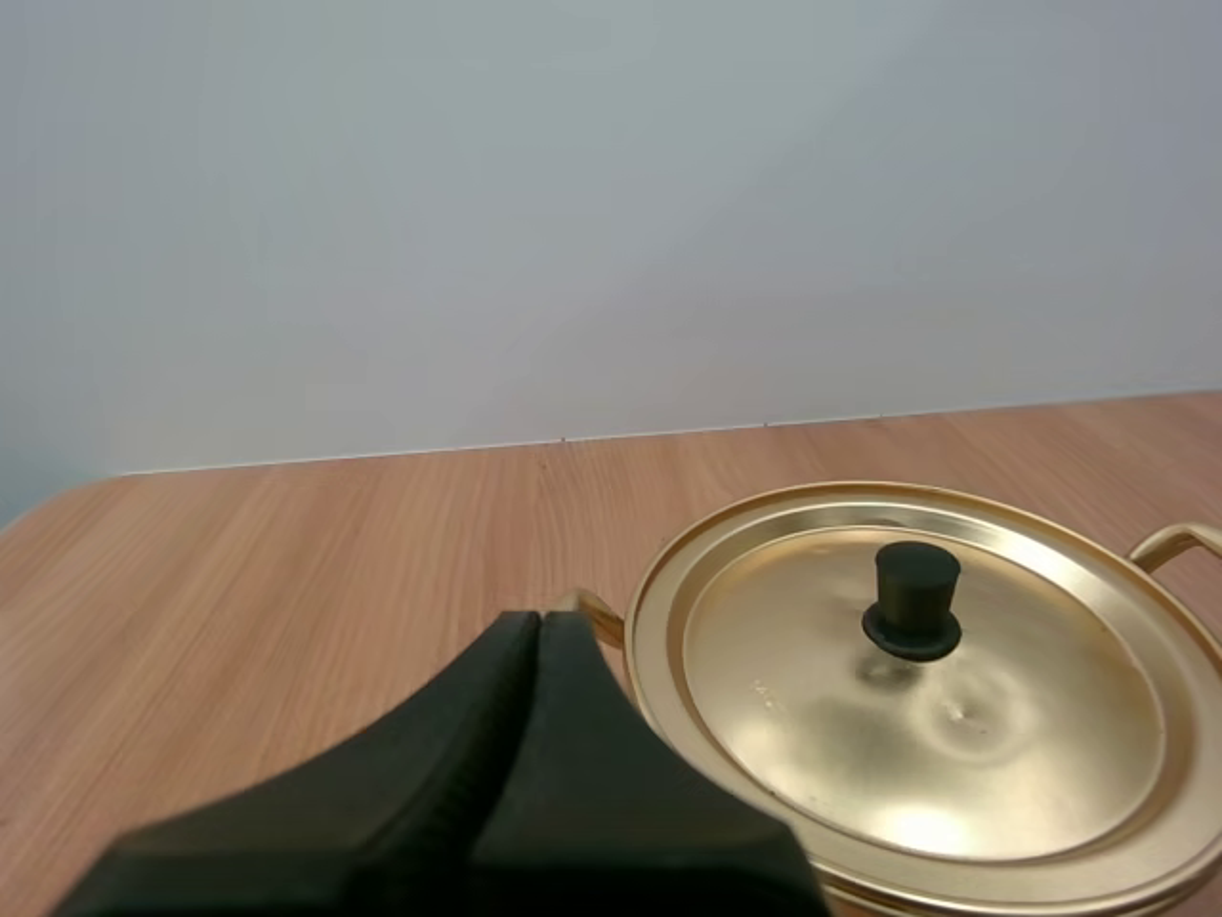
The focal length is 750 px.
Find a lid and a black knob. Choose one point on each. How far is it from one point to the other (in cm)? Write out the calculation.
Lid: pixel (974, 711), depth ≈ 19.3 cm
Black knob: pixel (909, 621), depth ≈ 20.8 cm
Gap across the image ≈ 2.4 cm
Depth gap = 20.8 - 19.3 = 1.5 cm
Distance = sqrt(gap across the image^2 + depth gap^2) = sqrt(2.4^2 + 1.5^2) = 2.8 cm
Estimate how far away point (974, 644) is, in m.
0.213
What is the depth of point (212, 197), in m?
0.413
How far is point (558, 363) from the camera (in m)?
0.478
